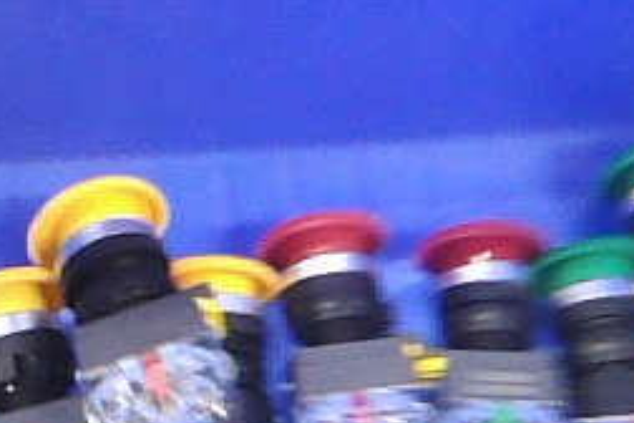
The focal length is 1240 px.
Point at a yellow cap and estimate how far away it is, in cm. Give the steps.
Position in the image: (106, 197)
Edge pixels: (29, 240), (162, 192)
Size in the image = sqrt((162 - 29)^2 + (240 - 192)^2) = 141 px
Real size ≈ 3.7 cm
Distance from the camera = focal length * real size / size in the image = 1240 * 3.7 / 141 = 32.5 cm
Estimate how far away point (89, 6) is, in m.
0.32
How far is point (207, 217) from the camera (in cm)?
37.8
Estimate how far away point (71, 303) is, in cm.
31.8
